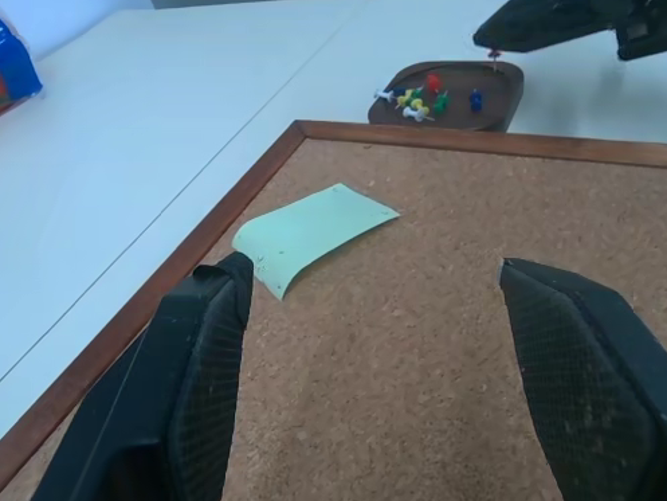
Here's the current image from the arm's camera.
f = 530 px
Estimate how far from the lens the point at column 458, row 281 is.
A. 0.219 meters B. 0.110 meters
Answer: A
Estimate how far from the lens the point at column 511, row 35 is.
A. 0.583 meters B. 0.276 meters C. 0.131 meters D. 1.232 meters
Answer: B
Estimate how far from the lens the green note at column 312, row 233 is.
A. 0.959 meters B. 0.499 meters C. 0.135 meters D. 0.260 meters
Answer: D
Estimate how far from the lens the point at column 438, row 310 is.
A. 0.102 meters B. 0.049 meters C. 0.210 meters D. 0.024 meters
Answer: C
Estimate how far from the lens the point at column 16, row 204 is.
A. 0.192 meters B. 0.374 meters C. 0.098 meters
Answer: B
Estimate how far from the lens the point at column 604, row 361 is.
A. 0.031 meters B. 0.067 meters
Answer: B
